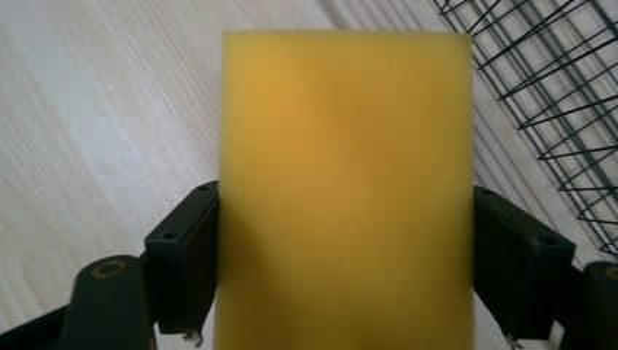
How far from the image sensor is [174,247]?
0.063 m

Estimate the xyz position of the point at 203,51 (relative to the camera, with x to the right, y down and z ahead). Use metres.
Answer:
(-0.041, -0.048, 0.123)

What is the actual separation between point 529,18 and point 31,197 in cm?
20.4

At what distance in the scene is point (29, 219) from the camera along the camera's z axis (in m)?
0.119

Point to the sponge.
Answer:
(347, 146)

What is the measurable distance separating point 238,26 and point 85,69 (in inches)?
2.45

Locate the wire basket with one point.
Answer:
(553, 88)

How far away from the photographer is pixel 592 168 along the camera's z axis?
0.388ft

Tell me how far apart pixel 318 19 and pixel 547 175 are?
0.347 feet

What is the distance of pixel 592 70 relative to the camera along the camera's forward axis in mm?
121

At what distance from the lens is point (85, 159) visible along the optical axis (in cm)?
12.0

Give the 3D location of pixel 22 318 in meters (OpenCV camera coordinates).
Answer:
(-0.105, 0.053, 0.116)

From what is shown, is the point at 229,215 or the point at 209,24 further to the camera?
the point at 209,24

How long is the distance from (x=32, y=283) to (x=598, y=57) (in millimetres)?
230

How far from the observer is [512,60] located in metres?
0.122

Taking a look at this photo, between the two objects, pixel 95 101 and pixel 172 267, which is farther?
pixel 95 101

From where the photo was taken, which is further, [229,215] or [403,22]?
[403,22]

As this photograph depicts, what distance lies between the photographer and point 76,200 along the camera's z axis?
11.9cm

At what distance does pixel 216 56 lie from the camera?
0.404 feet
